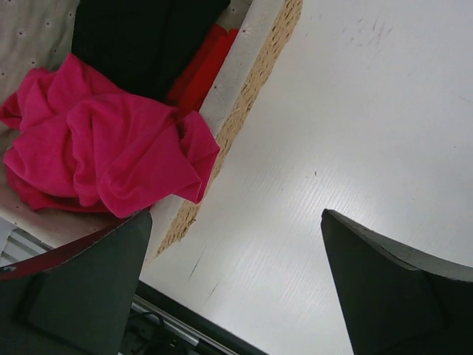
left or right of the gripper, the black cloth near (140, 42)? In the photo, the black cloth near (140, 42) is found to the left of the gripper.
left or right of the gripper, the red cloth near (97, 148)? In the photo, the red cloth near (97, 148) is found to the left of the gripper.
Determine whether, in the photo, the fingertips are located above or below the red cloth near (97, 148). In the photo, the fingertips are below the red cloth near (97, 148).
